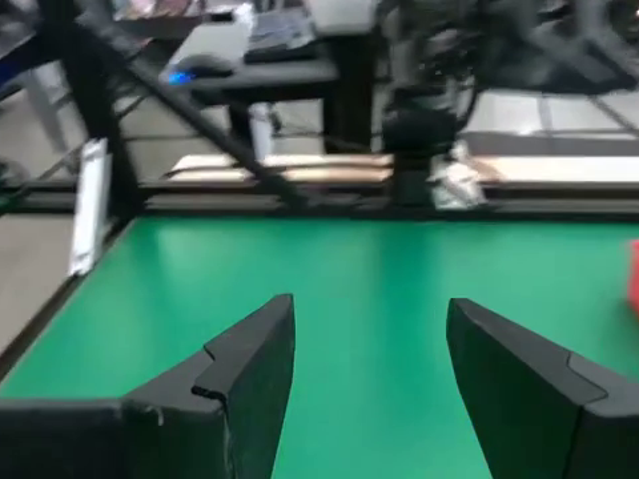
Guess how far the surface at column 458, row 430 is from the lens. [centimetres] Roughly 31.2 centimetres
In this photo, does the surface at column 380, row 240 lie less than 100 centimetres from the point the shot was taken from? Yes
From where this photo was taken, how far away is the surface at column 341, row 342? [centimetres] Roughly 38.3 centimetres
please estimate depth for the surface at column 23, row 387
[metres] Roughly 0.371 metres
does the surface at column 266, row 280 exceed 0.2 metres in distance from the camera Yes
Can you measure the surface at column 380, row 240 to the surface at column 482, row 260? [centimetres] Roughly 11.5 centimetres
